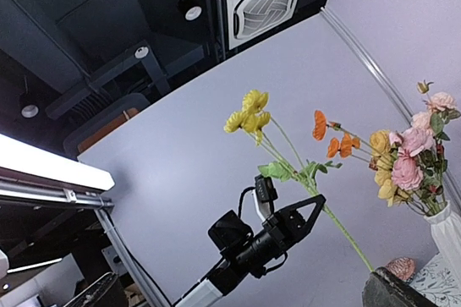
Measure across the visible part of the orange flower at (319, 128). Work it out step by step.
Actual size ≈ 5.9 cm
Edge pixels: (318, 140), (321, 112)
Size in pixels = √((321 - 318)² + (140 - 112)²) = 28 px
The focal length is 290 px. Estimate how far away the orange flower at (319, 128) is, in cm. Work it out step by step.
Depth = focal length · actual size / size in pixels = 290 · 5.9 / 28 = 61.1 cm
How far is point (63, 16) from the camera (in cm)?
176.7
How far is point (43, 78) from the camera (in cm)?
207.4
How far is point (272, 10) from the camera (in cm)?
271.4
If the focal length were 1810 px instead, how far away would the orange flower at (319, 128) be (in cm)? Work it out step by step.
Depth = focal length · actual size / size in pixels = 1810 · 5.9 / 28 = 381.4 cm
